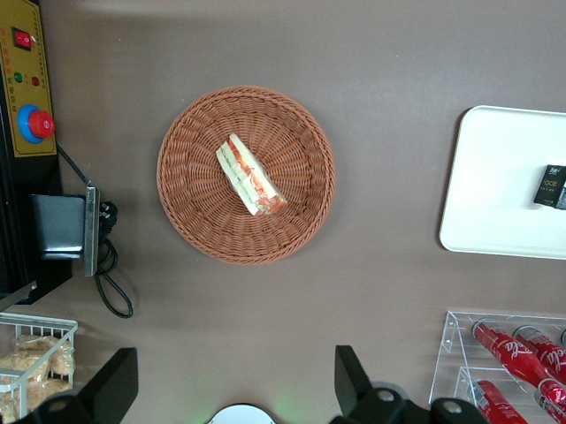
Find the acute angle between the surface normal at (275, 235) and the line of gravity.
approximately 39°
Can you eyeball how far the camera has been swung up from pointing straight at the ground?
approximately 11°
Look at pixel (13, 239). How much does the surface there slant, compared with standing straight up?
approximately 2°
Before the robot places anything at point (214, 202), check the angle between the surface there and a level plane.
approximately 4°
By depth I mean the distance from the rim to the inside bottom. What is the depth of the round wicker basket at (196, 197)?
approximately 46 millimeters
